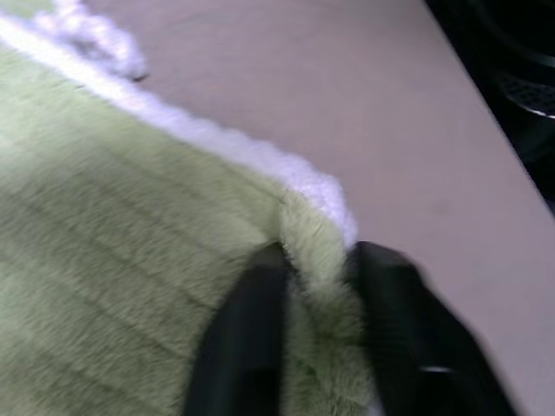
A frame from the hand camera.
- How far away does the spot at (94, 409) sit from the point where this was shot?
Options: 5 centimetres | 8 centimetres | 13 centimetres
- 8 centimetres
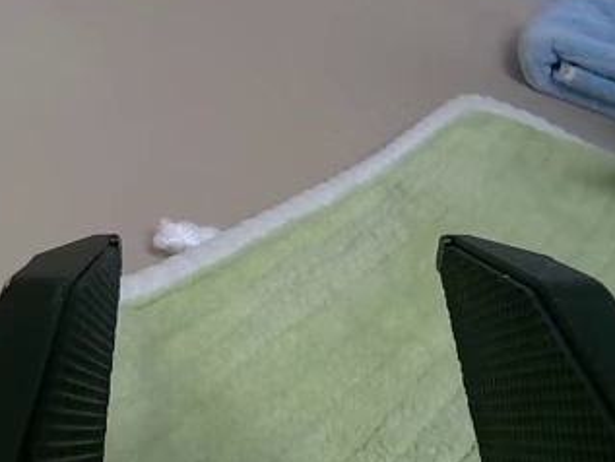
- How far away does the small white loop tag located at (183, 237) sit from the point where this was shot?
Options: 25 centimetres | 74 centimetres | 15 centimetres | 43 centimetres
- 25 centimetres
